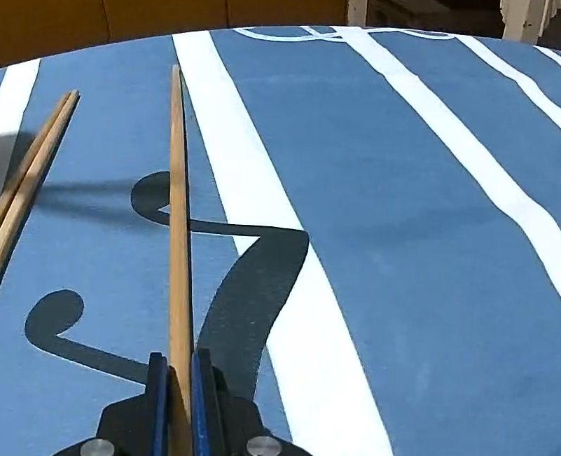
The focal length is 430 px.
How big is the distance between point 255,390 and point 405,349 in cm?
5.3

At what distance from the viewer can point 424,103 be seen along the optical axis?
0.842 ft

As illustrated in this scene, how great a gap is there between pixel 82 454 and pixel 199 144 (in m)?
0.164

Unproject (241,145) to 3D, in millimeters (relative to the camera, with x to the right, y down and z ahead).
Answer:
(-18, -40, 209)

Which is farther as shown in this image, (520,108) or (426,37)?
(426,37)

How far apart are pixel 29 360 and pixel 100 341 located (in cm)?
2.6

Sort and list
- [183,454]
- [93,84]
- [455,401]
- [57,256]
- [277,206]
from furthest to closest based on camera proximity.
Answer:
[93,84]
[277,206]
[57,256]
[455,401]
[183,454]

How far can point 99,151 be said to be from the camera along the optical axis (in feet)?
0.657

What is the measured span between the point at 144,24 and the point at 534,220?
1310 millimetres

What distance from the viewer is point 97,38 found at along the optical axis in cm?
118.2

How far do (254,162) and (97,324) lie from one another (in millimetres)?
104

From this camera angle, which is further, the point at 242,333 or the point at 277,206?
the point at 277,206

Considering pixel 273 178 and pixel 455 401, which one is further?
pixel 273 178

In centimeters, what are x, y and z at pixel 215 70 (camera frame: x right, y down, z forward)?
(-3.9, -10.3, 26.6)

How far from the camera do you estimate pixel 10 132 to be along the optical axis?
0.697ft

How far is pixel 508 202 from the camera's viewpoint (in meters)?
0.198

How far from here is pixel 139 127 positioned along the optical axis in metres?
0.216

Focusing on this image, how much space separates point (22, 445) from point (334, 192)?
155mm

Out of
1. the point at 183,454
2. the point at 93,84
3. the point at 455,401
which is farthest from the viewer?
the point at 93,84

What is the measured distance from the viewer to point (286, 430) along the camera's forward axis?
11.6cm

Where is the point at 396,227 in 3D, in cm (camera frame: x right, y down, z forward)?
(4.9, -0.1, 17.8)

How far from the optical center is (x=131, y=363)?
0.411 ft

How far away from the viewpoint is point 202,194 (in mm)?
182
